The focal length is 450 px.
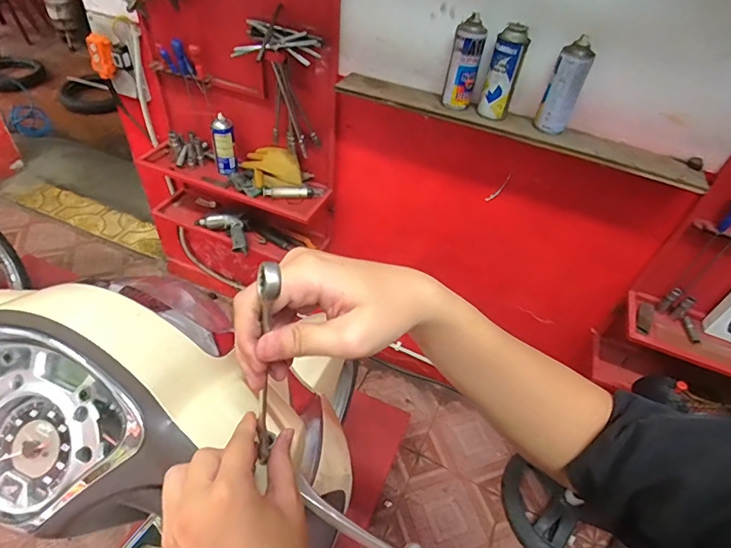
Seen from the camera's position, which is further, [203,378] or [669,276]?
[669,276]

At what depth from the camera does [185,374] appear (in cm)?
37.7

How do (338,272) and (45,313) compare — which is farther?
(45,313)

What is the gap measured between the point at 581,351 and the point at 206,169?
4.167 ft

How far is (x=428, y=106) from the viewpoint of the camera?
99.9cm

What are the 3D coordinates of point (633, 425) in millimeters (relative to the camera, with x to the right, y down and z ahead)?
(203, 114, 339)

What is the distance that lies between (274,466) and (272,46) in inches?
37.36

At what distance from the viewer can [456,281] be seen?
1.415m

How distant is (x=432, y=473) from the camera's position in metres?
1.497

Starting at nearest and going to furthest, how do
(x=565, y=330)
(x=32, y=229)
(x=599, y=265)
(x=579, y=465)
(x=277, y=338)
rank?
(x=277, y=338)
(x=579, y=465)
(x=599, y=265)
(x=565, y=330)
(x=32, y=229)

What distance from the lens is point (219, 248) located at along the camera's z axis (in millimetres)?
1780

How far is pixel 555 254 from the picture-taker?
120.0 cm

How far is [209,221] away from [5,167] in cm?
156.5

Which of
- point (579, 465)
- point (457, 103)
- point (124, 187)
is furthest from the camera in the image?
point (124, 187)

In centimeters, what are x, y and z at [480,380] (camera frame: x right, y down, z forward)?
(9.1, 8.5, 35.7)

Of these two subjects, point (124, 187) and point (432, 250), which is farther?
point (124, 187)

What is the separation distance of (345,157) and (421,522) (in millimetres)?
1137

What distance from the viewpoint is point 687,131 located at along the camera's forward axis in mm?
922

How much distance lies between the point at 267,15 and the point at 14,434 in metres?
1.020

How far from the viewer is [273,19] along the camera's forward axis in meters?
1.068

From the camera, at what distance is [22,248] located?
2086 millimetres

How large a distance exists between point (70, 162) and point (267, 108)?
1656mm

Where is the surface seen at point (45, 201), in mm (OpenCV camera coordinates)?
(-1582, -357, 2212)
